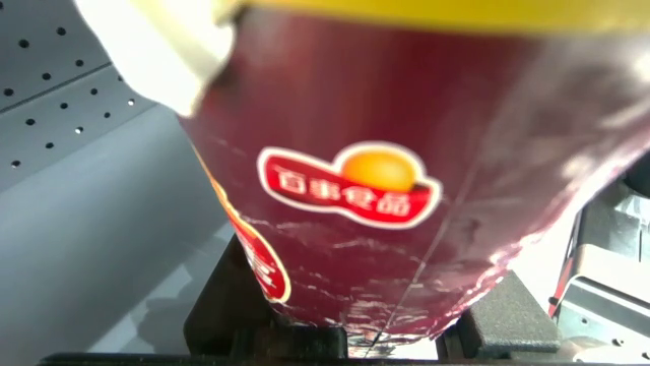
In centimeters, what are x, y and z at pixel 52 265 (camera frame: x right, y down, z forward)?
(-17.9, 5.1, 21.5)

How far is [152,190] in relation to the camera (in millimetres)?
261

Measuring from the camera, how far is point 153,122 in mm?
309

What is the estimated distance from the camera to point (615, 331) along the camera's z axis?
363 millimetres

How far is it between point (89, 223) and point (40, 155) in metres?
0.075

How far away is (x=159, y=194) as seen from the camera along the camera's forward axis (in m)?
0.260

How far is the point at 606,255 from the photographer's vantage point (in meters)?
0.395

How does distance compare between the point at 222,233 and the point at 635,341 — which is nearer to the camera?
the point at 222,233

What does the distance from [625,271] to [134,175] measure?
52.4 centimetres

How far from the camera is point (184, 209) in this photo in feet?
0.832

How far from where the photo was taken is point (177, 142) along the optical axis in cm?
29.6

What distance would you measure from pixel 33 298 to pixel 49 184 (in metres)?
0.092

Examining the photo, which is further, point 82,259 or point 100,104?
point 100,104

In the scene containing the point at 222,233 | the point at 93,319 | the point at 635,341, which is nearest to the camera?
the point at 93,319

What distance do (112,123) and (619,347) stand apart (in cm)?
55.8

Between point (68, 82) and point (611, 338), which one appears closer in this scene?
point (68, 82)

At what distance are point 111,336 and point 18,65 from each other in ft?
0.622

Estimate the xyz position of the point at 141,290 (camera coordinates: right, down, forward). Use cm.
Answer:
(-11.8, 6.6, 21.2)

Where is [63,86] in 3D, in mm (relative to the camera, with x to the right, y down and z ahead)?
(-199, -76, 250)

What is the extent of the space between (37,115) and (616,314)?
58.4 centimetres

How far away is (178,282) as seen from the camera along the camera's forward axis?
218 mm

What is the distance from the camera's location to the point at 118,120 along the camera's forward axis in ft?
0.975

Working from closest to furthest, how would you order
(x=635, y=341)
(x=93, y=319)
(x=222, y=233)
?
1. (x=93, y=319)
2. (x=222, y=233)
3. (x=635, y=341)
